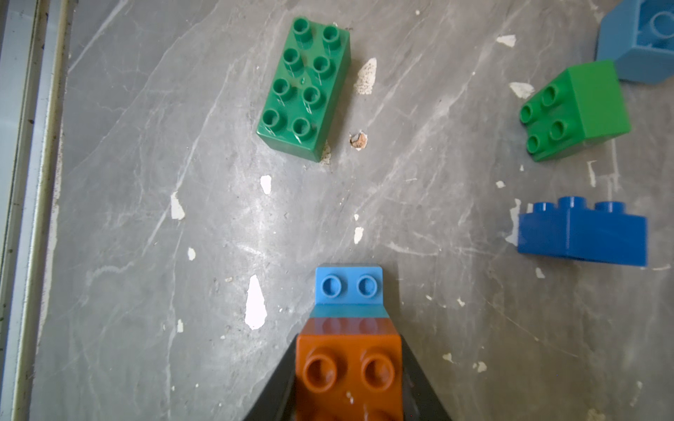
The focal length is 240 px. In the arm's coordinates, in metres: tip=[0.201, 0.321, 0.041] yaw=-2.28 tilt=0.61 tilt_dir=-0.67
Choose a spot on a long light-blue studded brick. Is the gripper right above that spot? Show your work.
Long light-blue studded brick: at (348, 286)
Where the gripper would land: (346, 347)
Error right in the image ~ 0.002 m
Error up in the image ~ 0.021 m
Image right, in the arm's axes = (cos(yaw), sin(yaw)) = (cos(-2.28), sin(-2.28)) = (-0.651, -0.759)
Image up, in the arm's axes = (-sin(yaw), cos(yaw)) = (0.759, -0.651)
Move = error right * image right + error up * image up = 0.002 * (-0.651, -0.759) + 0.021 * (0.759, -0.651) = (0.015, -0.015) m
New position = tip + move = (0.201, 0.321) + (0.015, -0.015) = (0.216, 0.306) m
Distance to move = sqrt(0.015**2 + (-0.015)**2) = 0.021 m
Lined up (within 0.02 m)? 0.021 >= 0.02, so no
